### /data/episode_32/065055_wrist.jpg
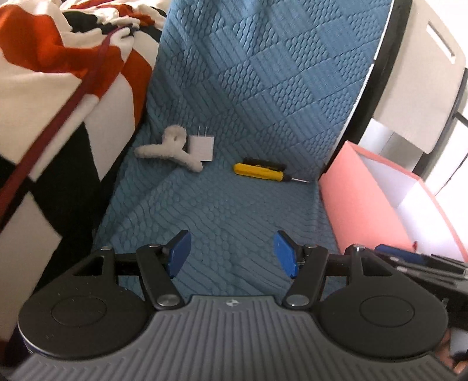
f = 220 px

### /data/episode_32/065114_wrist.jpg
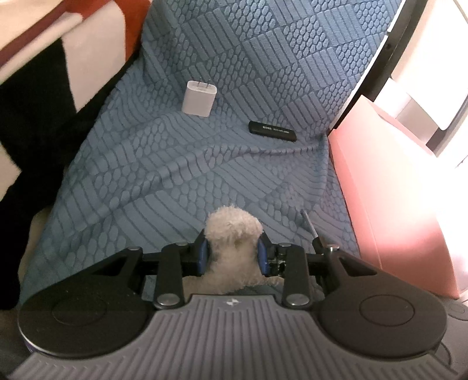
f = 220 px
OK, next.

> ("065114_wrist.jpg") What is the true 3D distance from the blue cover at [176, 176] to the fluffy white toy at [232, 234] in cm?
Measured point to point, the blue cover at [176, 176] and the fluffy white toy at [232, 234] are 11.7 cm apart.
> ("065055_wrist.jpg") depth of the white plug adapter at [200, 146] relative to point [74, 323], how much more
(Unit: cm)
Behind point [74, 323], at a greater camera distance, sits the white plug adapter at [200, 146], by 32.4 cm.
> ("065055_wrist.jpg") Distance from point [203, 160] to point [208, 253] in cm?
Point [203, 160] lies at a distance from point [208, 253] of about 16.6 cm.
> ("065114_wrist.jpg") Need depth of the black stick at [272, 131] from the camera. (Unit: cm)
Along the camera's viewing axis, the black stick at [272, 131] is 32.8 cm out.
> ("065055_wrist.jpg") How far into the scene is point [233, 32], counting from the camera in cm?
Measured from the camera, point [233, 32] is 28.6 cm away.
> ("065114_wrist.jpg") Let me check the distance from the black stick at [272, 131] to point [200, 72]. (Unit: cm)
The direct distance between the black stick at [272, 131] and point [200, 72] works out to 14.2 cm.
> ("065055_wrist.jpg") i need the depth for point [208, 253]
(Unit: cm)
The depth of point [208, 253] is 25.5 cm.
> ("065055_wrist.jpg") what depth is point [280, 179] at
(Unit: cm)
Seen from the camera, point [280, 179] lies at a depth of 40.5 cm.
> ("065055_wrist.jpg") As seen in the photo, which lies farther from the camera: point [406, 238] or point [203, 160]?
Between point [406, 238] and point [203, 160], the object deeper in the scene is point [203, 160].
